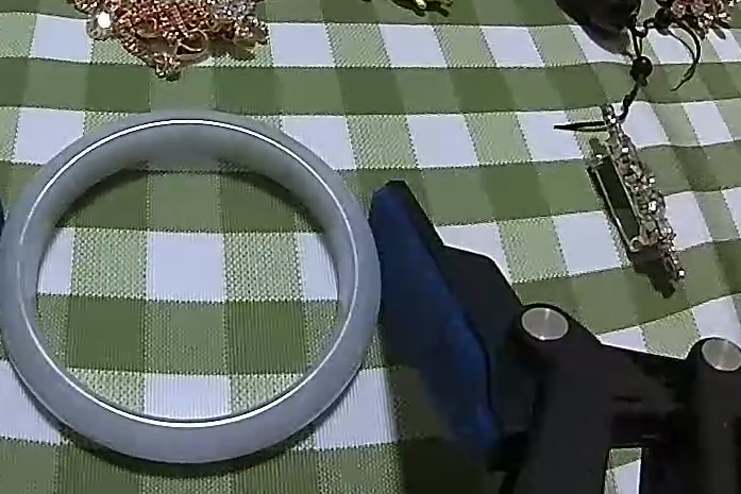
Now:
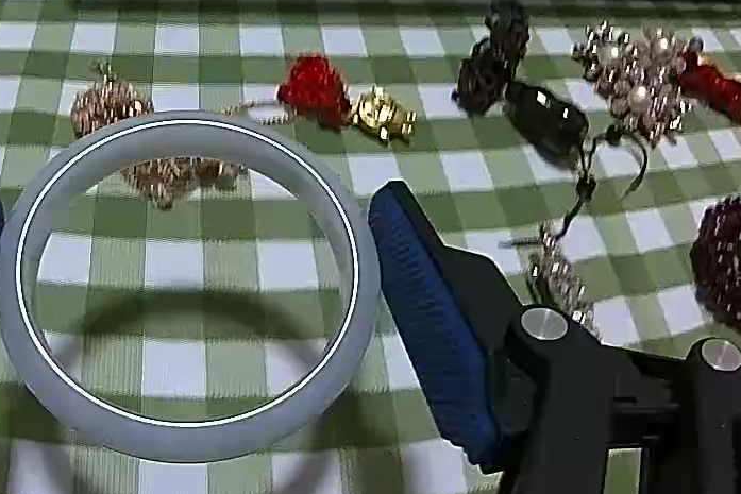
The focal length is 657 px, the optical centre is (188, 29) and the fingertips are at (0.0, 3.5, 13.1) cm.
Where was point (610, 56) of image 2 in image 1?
out of view
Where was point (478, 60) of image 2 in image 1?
out of view
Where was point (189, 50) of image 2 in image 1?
out of view
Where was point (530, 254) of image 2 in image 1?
[590, 138]
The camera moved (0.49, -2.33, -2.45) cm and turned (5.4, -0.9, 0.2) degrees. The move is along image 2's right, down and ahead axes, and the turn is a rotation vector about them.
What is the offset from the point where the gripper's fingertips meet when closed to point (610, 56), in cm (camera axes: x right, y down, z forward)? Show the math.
In image 1: out of view, so can't triangulate
Depth by eye ≈ 20.1 cm
Right of the camera ≈ 15.2 cm
Down from the camera ≈ 1.0 cm
From the fingertips = (right, down, depth) − fingertips = (15.2, 1.0, 20.1) − (0.0, 3.5, 13.1) = (15.2, -2.5, 7.0) cm
If I closed now, would that point be between the fingertips? no
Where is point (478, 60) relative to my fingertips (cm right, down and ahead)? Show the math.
In image 1: out of view, so can't triangulate
Depth by eye ≈ 20.3 cm
Right of the camera ≈ 9.7 cm
Down from the camera ≈ 1.0 cm
From the fingertips = (right, down, depth) − fingertips = (9.7, 1.0, 20.3) − (0.0, 3.5, 13.1) = (9.7, -2.5, 7.2) cm
If I closed now, would that point be between the fingertips? no
